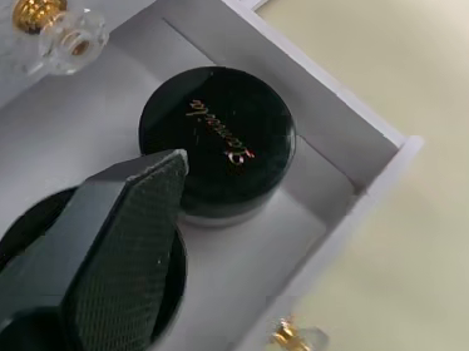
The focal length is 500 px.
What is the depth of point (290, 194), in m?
0.194
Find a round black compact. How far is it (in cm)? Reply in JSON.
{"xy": [221, 114], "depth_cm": 16.6}
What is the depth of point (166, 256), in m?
0.087
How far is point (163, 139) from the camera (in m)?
0.156
